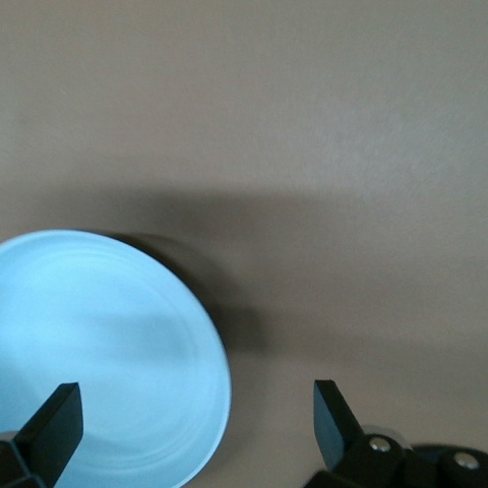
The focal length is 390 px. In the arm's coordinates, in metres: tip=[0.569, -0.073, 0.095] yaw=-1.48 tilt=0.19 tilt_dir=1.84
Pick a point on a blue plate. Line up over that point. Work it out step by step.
Blue plate: pixel (55, 307)
Where the gripper would land: (234, 313)
Offset right in the picture ≈ -0.128 m
Offset up in the picture ≈ 0.000 m
Picture right, in the arm's axes = (cos(yaw), sin(yaw)) = (cos(-1.48), sin(-1.48)) = (0.091, -0.996)
Picture up, in the arm's axes = (-sin(yaw), cos(yaw)) = (0.996, 0.091)
Move = offset right × picture right + offset up × picture up = -0.128 × (0.091, -0.996) + 0.000 × (0.996, 0.091) = (-0.012, 0.127) m
New position = tip + move = (0.569, -0.073) + (-0.012, 0.127) = (0.557, 0.054) m
Distance to move = √((-0.012)² + 0.127²) = 0.128 m
Already lined up (within 0.02 m)? 0.128 ≥ 0.02, so no
